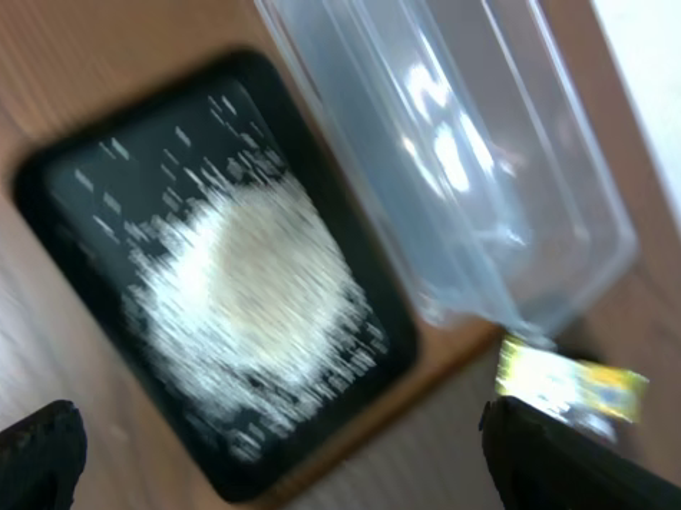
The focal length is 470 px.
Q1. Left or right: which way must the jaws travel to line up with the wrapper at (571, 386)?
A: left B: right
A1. B

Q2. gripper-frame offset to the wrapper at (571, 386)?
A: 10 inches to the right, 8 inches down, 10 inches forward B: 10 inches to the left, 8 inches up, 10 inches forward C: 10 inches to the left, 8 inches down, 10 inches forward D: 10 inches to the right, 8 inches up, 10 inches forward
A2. A

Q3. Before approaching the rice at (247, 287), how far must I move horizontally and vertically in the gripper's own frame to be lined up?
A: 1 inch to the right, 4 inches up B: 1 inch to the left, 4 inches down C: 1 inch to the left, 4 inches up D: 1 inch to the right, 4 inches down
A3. B

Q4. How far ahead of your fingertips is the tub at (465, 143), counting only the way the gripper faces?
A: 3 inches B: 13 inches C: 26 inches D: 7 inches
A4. B

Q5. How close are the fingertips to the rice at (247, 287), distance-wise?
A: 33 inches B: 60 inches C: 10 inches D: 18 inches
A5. C

